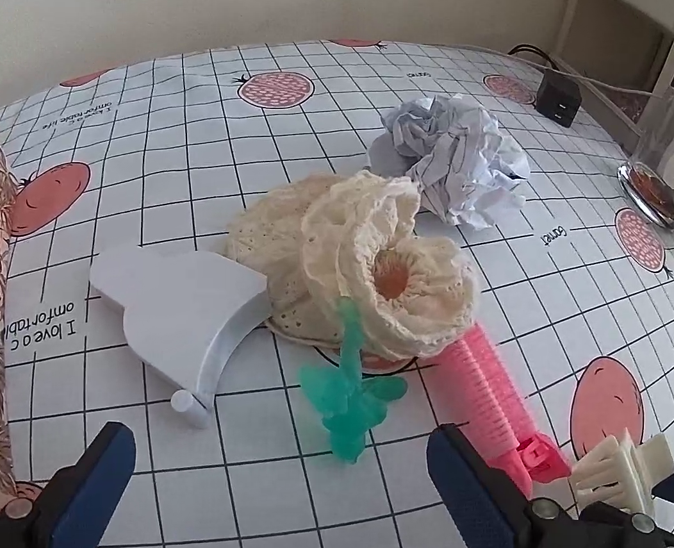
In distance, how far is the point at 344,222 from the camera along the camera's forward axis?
13.7cm

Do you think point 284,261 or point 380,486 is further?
point 284,261

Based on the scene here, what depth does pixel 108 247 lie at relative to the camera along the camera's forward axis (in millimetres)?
187

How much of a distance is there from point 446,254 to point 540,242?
11.5cm

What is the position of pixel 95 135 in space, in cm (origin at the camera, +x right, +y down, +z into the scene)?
(-18.0, -11.4, 25.0)

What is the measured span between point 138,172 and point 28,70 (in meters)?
0.314

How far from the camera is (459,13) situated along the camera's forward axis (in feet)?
1.461

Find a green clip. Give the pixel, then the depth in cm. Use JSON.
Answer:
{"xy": [348, 398], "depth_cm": 12.6}

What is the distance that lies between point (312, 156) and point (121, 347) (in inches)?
6.46

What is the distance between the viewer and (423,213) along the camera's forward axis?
22.6 cm

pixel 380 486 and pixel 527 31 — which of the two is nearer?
pixel 380 486

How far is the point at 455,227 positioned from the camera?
224mm

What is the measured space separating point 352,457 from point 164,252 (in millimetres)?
135

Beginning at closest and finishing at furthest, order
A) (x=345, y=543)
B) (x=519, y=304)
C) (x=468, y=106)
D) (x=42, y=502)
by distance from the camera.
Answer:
(x=42, y=502)
(x=345, y=543)
(x=468, y=106)
(x=519, y=304)

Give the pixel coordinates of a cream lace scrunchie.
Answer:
(377, 277)

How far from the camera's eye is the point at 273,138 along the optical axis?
10.08 inches

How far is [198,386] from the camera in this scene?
5.00 inches

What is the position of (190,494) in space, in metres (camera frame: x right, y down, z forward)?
(-0.053, 0.082, 0.123)

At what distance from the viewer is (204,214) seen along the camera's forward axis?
207mm
